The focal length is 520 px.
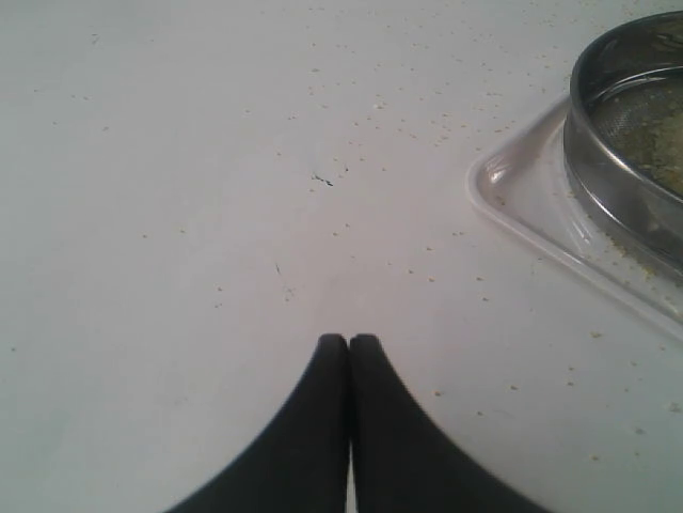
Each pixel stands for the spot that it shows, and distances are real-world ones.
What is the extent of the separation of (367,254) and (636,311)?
0.131 metres

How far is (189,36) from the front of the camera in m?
0.441

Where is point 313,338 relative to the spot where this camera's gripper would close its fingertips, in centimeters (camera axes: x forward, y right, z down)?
(12.6, -1.4, 1.7)

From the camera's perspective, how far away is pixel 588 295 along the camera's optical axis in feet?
0.847

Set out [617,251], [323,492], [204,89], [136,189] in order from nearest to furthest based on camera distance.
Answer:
[323,492] < [617,251] < [136,189] < [204,89]

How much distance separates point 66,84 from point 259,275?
244mm

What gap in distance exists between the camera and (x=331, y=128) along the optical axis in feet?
1.149

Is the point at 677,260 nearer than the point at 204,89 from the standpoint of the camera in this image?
Yes

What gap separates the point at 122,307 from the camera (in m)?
0.260

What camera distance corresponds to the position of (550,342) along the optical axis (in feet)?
0.793

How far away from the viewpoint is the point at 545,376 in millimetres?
231

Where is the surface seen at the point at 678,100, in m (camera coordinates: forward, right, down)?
(0.338, 0.216, -0.084)

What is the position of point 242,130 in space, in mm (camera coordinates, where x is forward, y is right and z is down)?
(352, -65, -68)

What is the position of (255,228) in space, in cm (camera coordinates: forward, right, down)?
(29.2, -4.7, -0.3)

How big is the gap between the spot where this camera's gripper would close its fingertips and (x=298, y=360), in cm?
12.2

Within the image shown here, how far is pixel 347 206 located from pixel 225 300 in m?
0.088

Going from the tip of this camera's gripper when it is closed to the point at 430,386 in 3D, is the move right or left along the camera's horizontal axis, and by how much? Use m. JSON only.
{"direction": "right", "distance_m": 0.038}

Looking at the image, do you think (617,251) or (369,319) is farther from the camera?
(617,251)

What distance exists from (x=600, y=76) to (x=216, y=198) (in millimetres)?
247

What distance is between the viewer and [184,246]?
11.21 inches

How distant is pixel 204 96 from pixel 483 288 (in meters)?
0.242

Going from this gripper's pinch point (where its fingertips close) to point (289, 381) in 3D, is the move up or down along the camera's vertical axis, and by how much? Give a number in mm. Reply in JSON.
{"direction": "down", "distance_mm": 33}

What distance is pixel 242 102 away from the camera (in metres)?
0.375

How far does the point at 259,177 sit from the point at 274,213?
0.032 meters

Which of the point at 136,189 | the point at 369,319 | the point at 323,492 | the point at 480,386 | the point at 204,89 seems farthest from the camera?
the point at 204,89

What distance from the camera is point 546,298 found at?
0.258 meters

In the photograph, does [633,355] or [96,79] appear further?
[96,79]
